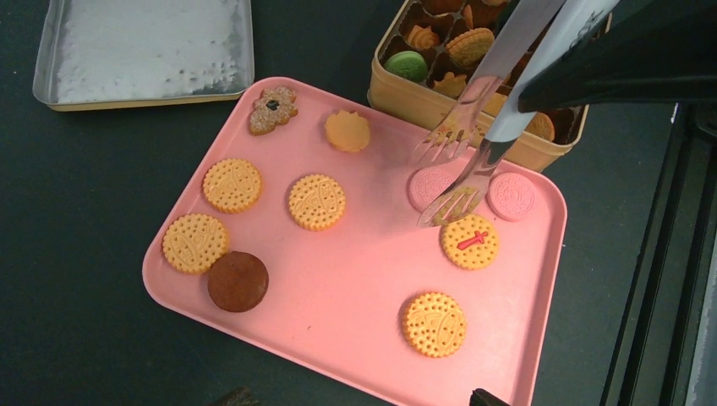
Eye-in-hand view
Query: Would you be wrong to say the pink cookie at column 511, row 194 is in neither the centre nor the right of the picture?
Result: yes
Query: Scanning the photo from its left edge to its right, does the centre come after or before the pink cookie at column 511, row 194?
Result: before
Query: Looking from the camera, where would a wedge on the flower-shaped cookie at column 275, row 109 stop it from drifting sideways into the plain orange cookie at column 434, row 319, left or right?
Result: right
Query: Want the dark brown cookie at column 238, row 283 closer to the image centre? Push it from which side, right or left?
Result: left
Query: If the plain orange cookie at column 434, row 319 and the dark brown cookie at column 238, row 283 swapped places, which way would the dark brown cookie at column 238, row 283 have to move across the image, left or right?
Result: right
